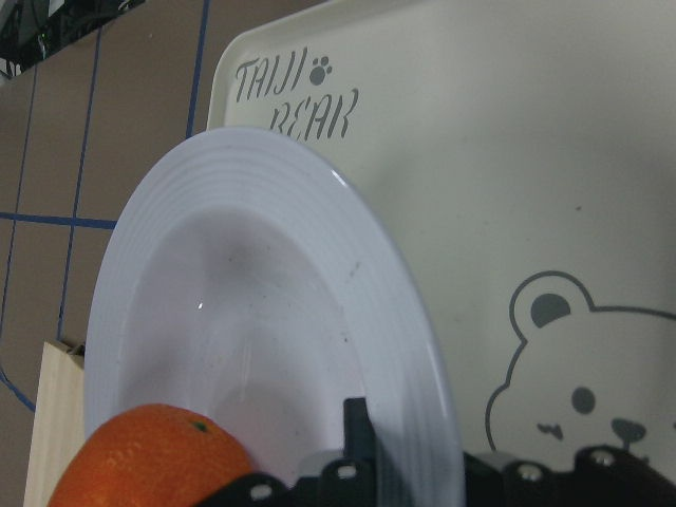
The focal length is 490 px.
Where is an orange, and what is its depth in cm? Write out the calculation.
Pixel: (158, 454)
Edge pixels: (76, 455), (246, 455)
Apparent size = 246 - 76 = 170 px
Actual size ≈ 5.8 cm
Distance = focal length * actual size / apparent size = 490 * 5.8 / 170 = 16.7 cm
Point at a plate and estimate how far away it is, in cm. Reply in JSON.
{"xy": [257, 301], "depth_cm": 20.5}
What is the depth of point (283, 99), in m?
0.35
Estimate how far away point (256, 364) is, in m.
0.21
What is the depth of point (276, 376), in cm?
20.1
